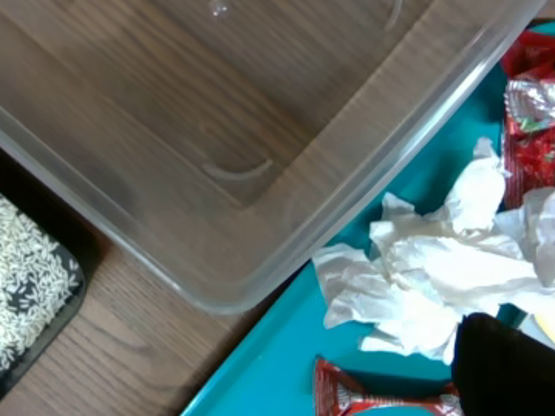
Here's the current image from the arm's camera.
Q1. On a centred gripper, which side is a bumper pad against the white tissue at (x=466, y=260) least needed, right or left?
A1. left

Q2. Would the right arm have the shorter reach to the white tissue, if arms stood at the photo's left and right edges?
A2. yes

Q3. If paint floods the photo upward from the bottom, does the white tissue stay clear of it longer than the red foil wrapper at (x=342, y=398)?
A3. yes

